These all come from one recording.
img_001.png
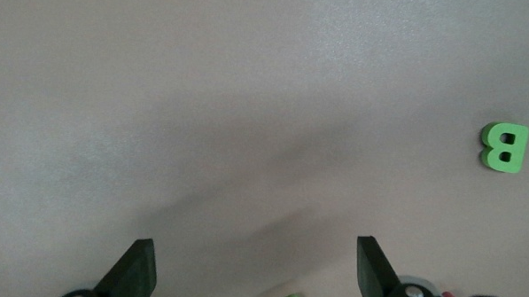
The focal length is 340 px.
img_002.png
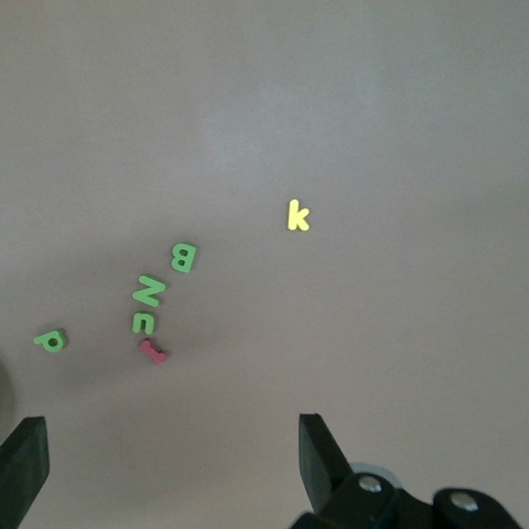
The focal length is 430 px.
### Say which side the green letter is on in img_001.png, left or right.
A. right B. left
A. right

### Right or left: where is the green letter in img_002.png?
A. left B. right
A. left

